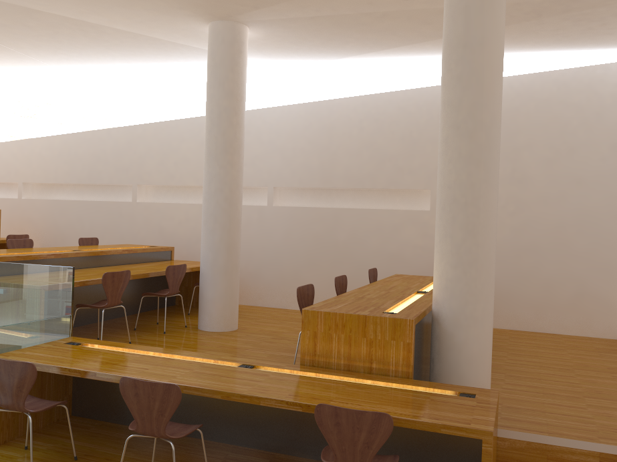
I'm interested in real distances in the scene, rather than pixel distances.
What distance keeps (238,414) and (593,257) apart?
182 inches

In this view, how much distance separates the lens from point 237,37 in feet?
20.4

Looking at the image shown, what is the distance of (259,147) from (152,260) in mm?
2085

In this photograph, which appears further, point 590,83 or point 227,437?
point 590,83

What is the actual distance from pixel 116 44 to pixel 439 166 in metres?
4.99

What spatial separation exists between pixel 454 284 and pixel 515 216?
129 inches

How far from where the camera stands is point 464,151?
4.06 meters

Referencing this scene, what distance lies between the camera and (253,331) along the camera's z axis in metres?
6.32

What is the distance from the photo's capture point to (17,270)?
15.7 ft

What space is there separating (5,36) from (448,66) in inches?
232

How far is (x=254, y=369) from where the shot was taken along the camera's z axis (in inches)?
151

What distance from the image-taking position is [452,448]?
11.9ft

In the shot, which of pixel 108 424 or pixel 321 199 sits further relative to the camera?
pixel 321 199

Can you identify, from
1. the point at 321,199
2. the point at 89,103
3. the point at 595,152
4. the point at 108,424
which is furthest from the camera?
the point at 89,103

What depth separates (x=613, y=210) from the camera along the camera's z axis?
665cm

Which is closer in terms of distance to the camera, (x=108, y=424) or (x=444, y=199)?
(x=444, y=199)

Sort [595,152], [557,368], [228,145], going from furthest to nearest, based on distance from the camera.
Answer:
[595,152], [228,145], [557,368]

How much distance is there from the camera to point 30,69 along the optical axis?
8.69 m

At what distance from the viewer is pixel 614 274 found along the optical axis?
6645mm

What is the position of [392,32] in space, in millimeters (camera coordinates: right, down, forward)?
(885, -2090, 6211)

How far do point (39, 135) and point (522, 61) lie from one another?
24.1 feet

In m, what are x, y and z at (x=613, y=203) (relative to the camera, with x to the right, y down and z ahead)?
(3.42, -0.30, 6.64)

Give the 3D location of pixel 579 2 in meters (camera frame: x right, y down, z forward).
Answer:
(2.34, -1.98, 5.12)
